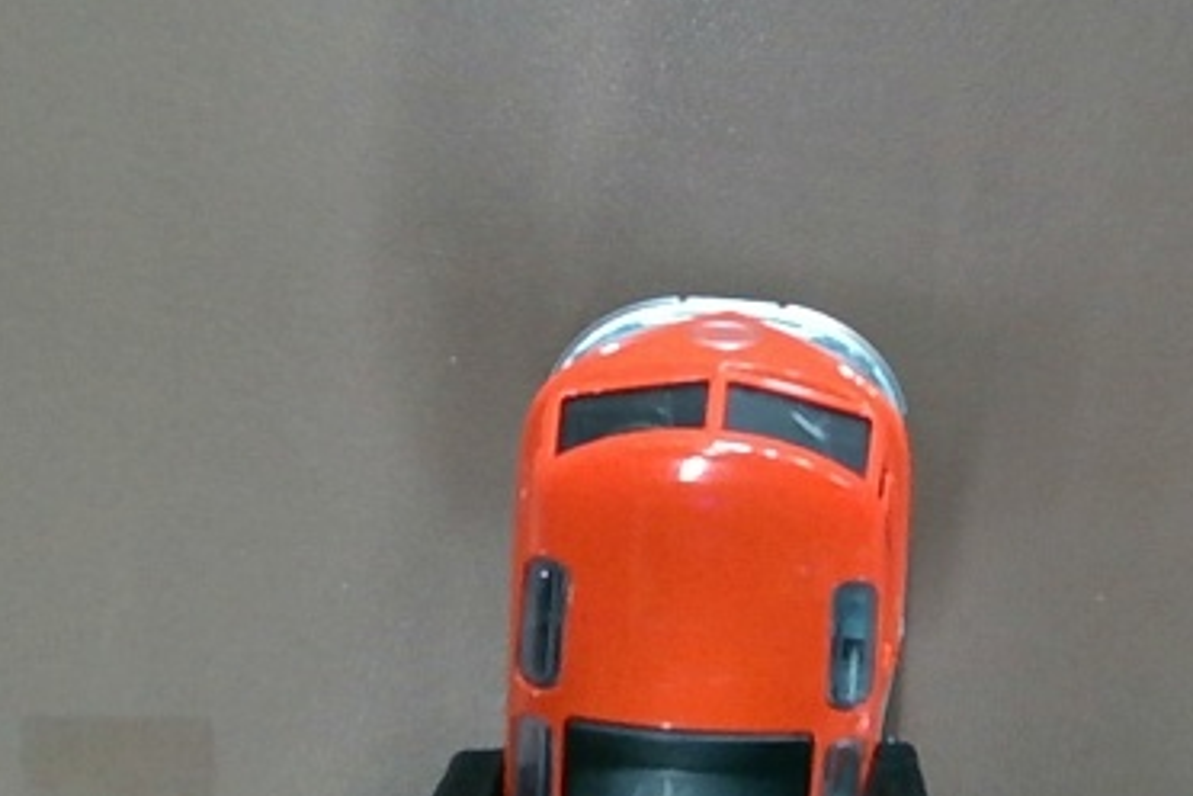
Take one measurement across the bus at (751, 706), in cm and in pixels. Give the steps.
Real span ~ 4.3 cm
Edges: (509, 693), (887, 714)
Apparent span = sqrt((887 - 509)**2 + (714 - 693)**2) = 379 px
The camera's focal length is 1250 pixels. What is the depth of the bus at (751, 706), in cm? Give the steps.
Depth = focal length * real span / apparent span = 1250 * 4.3 / 379 = 14.2 cm
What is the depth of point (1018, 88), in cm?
17.5
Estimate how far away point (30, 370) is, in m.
0.178
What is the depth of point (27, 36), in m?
0.172
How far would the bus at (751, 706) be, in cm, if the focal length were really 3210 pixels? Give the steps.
Depth = focal length * real span / apparent span = 3210 * 4.3 / 379 = 36.4 cm
